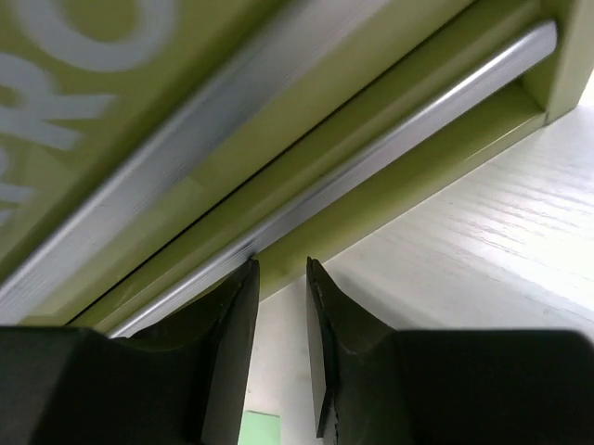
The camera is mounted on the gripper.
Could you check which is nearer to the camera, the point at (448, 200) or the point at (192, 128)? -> The point at (192, 128)
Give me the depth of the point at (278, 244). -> 17.9cm
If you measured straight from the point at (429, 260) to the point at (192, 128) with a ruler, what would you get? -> 12.3cm
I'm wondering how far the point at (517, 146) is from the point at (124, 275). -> 17.7cm
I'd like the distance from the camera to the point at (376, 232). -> 18.3cm
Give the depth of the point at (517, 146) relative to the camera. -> 15.7cm
